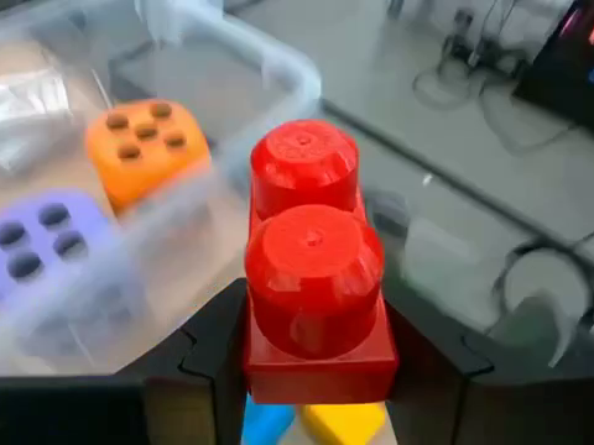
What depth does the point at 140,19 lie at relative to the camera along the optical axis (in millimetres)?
295

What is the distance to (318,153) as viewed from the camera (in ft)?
0.319

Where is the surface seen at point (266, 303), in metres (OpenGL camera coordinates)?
(-0.006, -0.015, -0.075)

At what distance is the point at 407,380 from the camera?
0.078m

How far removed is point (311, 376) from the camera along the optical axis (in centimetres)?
8.2

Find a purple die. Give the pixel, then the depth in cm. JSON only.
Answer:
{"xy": [37, 241], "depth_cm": 22.4}

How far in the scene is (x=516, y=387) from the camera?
0.050 metres

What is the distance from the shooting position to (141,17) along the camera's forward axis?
0.970 feet

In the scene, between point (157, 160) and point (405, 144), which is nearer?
point (157, 160)

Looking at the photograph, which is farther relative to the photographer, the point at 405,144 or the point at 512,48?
the point at 512,48

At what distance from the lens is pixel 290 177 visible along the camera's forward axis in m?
0.095

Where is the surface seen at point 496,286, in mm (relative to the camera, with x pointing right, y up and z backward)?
(641, -206, -1332)

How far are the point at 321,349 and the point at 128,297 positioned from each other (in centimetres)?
21.0

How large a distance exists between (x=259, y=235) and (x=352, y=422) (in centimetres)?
20.2

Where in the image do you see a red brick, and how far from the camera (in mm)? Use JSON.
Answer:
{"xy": [312, 267], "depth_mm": 74}

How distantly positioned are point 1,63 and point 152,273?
0.355m

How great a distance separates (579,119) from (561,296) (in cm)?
97.5

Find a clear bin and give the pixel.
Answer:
[298,84]

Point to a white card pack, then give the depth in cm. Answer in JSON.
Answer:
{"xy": [11, 105], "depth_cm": 34.3}

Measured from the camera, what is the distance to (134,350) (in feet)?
0.909

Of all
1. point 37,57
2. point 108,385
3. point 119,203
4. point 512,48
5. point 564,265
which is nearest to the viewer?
point 108,385

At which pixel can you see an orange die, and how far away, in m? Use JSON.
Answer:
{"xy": [145, 141], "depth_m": 0.282}
